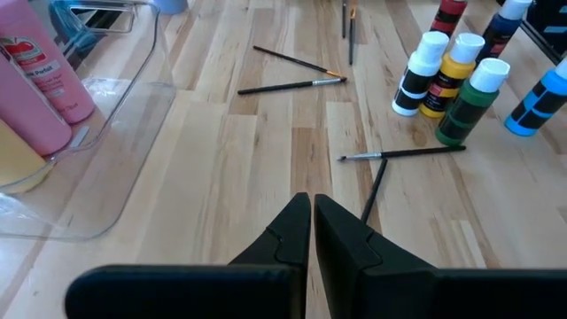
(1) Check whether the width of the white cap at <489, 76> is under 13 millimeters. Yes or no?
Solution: No.
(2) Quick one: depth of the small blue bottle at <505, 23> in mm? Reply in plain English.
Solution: It's about 370 millimeters away.
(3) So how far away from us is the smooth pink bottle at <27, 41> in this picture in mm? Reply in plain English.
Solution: Looks like 267 millimeters.
